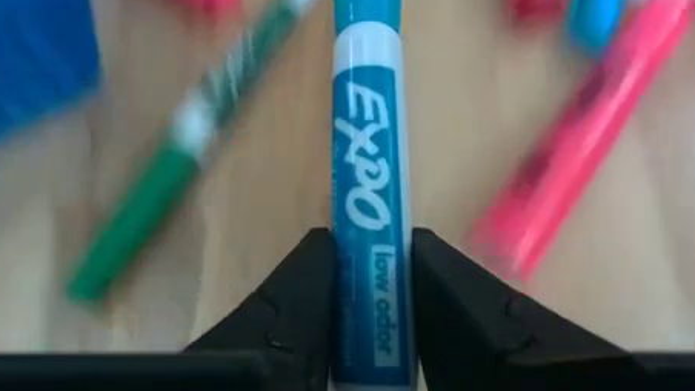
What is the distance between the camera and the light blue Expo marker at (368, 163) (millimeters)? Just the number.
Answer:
98
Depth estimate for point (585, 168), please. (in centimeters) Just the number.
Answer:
14.0
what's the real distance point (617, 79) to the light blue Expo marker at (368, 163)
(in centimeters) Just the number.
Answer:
10.2
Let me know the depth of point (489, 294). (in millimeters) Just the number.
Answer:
76
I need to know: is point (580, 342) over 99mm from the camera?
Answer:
No
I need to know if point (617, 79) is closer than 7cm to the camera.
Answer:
No
